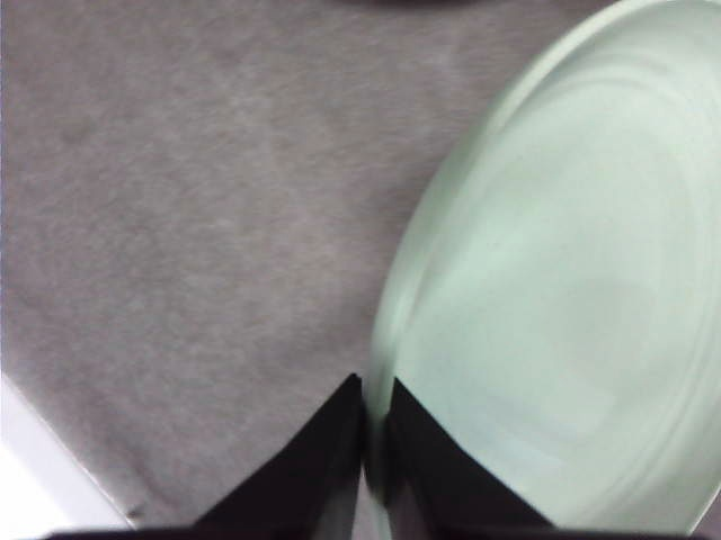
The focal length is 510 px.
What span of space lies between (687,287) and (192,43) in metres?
0.218

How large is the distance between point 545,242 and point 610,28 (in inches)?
2.25

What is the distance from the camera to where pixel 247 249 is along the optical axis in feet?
0.750

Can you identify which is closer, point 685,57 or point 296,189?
point 685,57

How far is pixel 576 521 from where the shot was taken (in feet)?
0.588

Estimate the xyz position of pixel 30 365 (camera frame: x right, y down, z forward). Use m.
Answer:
(-0.143, 0.041, 0.215)

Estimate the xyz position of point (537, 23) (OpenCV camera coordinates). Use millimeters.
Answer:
(82, -121, 251)

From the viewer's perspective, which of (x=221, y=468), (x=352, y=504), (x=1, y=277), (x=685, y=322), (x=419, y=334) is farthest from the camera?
(x=221, y=468)

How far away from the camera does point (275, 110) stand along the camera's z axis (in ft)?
0.742

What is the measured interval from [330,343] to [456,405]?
104mm

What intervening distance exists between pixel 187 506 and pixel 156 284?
0.343ft

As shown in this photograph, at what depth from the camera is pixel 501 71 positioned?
0.815 ft

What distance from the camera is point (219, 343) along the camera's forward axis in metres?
0.231

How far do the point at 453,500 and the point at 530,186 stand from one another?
0.302ft

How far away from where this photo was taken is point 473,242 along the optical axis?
13.6 centimetres

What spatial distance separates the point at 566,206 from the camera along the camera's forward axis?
149 millimetres

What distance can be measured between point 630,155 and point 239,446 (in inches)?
7.88

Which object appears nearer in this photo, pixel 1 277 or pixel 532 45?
pixel 1 277

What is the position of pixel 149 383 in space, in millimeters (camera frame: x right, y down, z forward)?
(-98, 51, 227)

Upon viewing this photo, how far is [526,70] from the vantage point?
0.376 ft

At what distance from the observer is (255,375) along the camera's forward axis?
23.5cm

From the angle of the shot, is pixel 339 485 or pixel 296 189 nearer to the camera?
pixel 339 485

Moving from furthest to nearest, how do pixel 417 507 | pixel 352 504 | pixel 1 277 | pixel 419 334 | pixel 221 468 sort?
pixel 221 468 → pixel 1 277 → pixel 419 334 → pixel 352 504 → pixel 417 507
